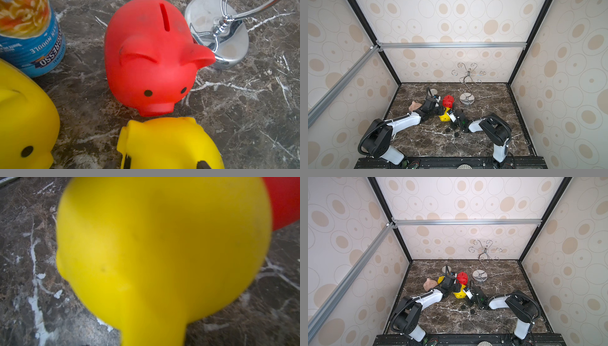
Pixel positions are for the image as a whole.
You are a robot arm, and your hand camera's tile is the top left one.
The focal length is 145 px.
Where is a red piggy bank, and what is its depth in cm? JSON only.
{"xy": [146, 54], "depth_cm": 10.4}
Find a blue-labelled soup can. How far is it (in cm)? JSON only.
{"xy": [6, 14], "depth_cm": 10.2}
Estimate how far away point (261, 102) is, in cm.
27.8
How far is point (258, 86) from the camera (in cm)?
28.8
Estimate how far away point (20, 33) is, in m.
0.119
